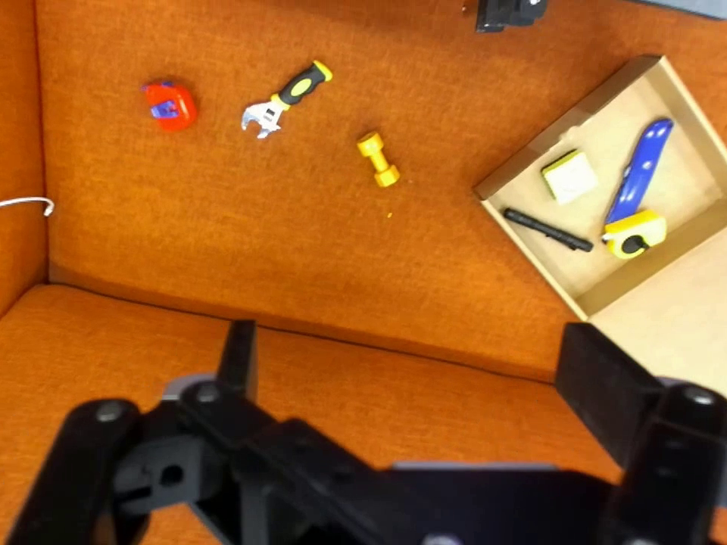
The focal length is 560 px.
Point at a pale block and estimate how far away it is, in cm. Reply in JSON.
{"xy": [570, 177], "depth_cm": 71.0}
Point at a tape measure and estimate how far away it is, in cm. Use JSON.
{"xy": [644, 227], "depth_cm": 71.8}
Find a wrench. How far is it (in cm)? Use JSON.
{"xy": [295, 88], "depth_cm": 70.3}
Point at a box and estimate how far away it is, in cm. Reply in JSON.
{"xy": [689, 179], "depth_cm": 72.6}
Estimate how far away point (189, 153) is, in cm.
77.2
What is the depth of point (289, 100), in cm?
71.1
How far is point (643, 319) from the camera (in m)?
0.743
